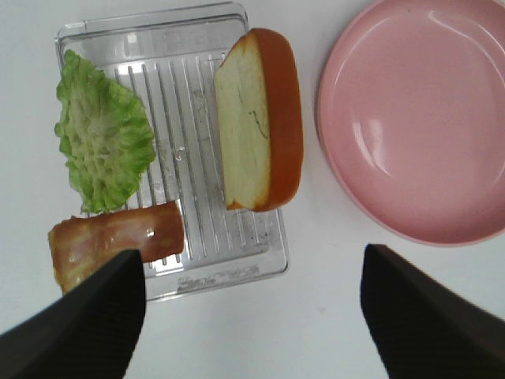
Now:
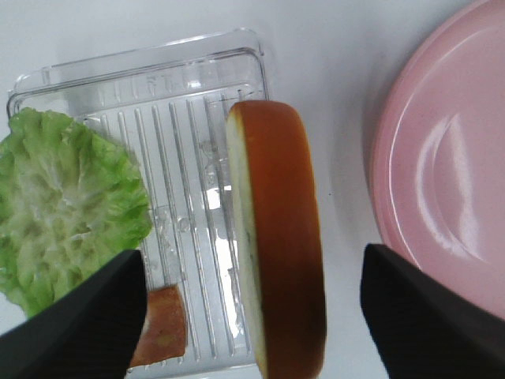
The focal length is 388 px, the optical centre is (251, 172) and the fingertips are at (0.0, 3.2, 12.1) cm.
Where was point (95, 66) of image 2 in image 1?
[118, 21]
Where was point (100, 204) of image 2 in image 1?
[116, 135]
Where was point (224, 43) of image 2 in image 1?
[219, 11]
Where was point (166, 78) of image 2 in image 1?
[168, 38]
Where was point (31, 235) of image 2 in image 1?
[76, 143]
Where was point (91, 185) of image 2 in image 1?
[108, 120]
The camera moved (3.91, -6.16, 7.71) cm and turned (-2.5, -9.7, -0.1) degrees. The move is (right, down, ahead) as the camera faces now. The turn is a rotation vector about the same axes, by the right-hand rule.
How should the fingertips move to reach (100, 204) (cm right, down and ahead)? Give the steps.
Match in image 1: (116, 135)
Lens distortion: small
Corrected for the turn = (116, 135) rotated by (2.5, 9.7, 0.1) degrees = (186, 120)
Disparity in x = 186 - 100 = 86 px
Pixels from centre = 186 - 251 = -65 px
Depth = (focal length × move right - pixels from centre × move ahead) / disparity = (388 × 3.91 - (-65) × 7.71) / 86 = (1517.08 - (-501.15)) / 86 = 2018.23 / 86 = 23.5 cm
Right of the camera ≈ -9.0 cm
Down from the camera ≈ 1.9 cm
Offset = (right, down, depth) - fingertips = (-9.0, 1.9, 23.5) - (0.0, 3.2, 12.1) = (-9.0, -1.3, 11.4) cm
Between the fingers? no
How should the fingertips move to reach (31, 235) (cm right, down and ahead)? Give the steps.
Match in image 1: (76, 143)
Lens distortion: small
Corrected for the turn = (76, 143) rotated by (2.5, 9.7, 0.1) degrees = (150, 128)
Disparity in x = 150 - 31 = 119 px
Pixels from centre = 150 - 251 = -101 px
Depth = (focal length × move right - pixels from centre × move ahead) / disparity = (388 × 3.91 - (-101) × 7.71) / 119 = (1517.08 - (-778.71)) / 119 = 2295.79 / 119 = 19.3 cm
Right of the camera = (x - centre x) × depth / focal length = (31 - 251) × 19.3 / 388 = -10.9 cm
Down from the camera = (y - centre y) × depth / focal length = (235 - 172) × 19.3 / 388 = 3.1 cm
Offset = (right, down, depth) - fingertips = (-10.9, 3.1, 19.3) - (0.0, 3.2, 12.1) = (-10.9, -0.1, 7.2) cm
Between the fingers? no
